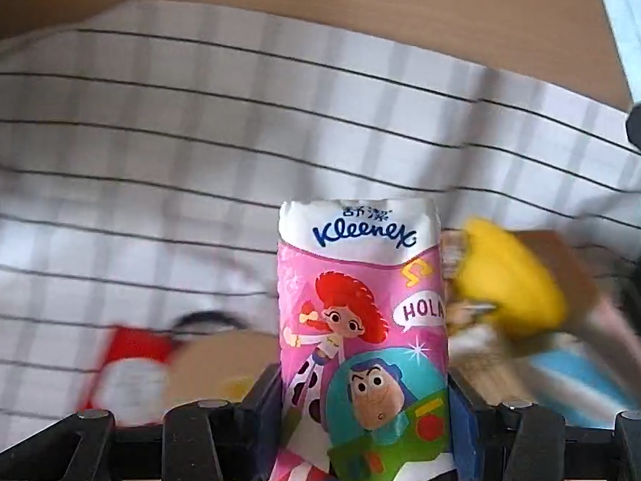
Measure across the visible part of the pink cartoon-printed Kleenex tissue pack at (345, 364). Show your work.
Real size ≈ 4.0 cm
Endpoints: (280, 366), (445, 362)
Size in pixels = sqrt((445 - 280)^2 + (366 - 362)^2) = 165 px
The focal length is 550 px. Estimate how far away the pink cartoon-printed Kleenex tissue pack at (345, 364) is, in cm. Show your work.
Depth = focal length * real size / size in pixels = 550 * 4.0 / 165 = 13.3 cm
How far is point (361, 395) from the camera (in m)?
0.127
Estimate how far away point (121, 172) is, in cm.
36.6
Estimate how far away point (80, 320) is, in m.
0.339
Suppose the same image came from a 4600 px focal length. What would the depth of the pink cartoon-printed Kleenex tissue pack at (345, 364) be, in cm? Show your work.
Depth = focal length * real size / size in pixels = 4600 * 4.0 / 165 = 111.5 cm
